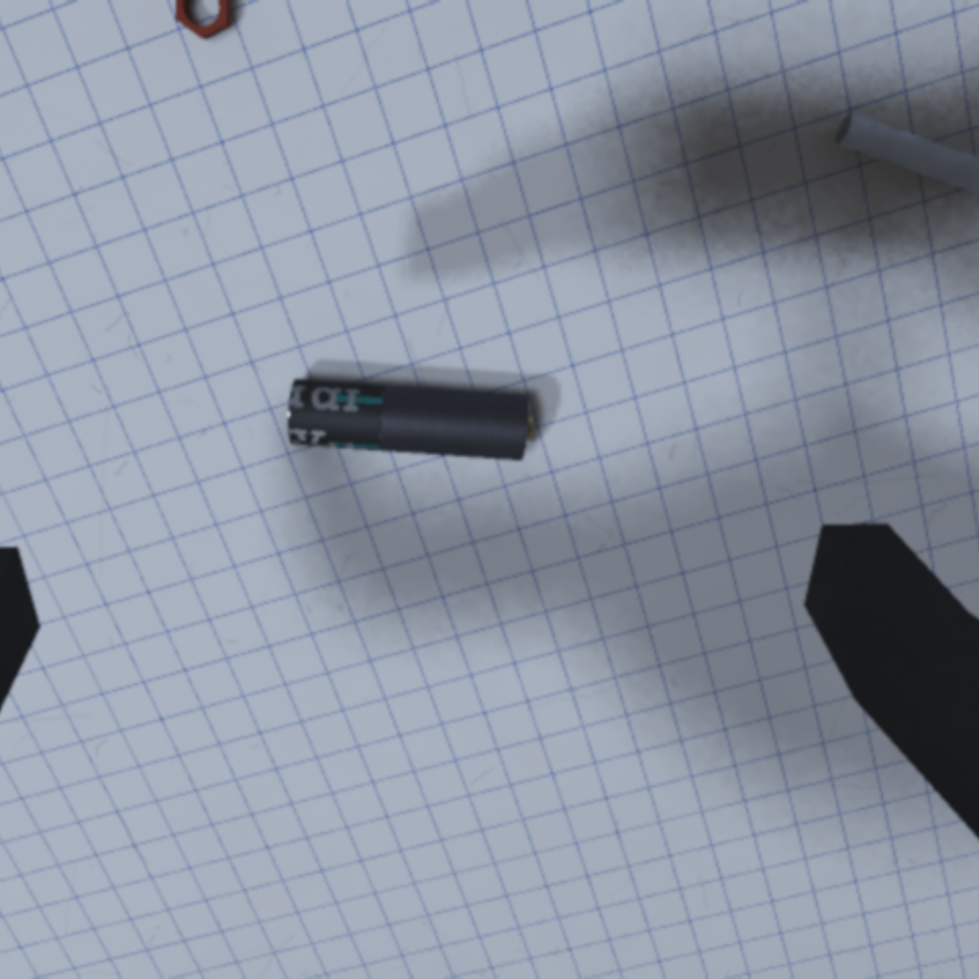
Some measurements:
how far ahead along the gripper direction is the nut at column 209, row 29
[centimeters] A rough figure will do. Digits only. 10
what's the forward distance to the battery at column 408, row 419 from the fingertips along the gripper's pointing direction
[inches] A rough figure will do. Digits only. 3
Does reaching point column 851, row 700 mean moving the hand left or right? right
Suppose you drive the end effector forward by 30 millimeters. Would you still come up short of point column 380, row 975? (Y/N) Y
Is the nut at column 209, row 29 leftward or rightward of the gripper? left
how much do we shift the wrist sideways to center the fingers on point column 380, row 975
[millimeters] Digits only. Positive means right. -13
